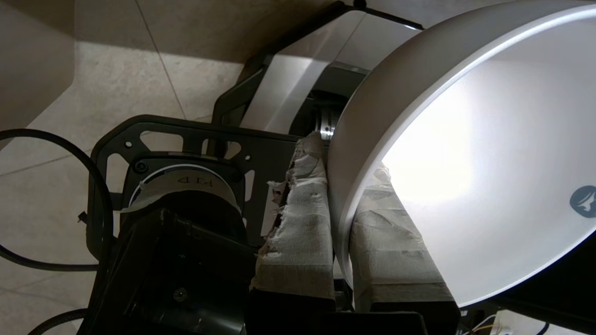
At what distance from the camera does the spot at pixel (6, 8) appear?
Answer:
414 millimeters
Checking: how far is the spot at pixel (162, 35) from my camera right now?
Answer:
723 millimeters
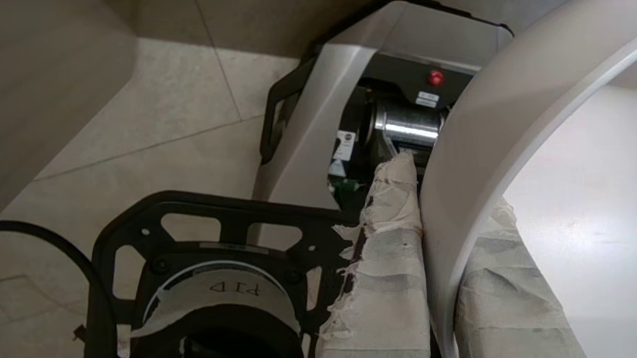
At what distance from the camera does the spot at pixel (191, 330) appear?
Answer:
247 millimeters
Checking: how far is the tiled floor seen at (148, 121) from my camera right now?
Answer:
1197 millimeters
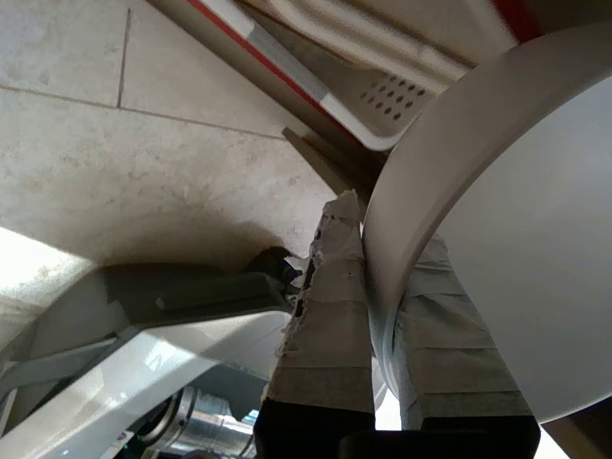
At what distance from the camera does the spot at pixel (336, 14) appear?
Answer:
232 millimeters
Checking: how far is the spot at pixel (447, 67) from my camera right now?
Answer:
255 millimeters
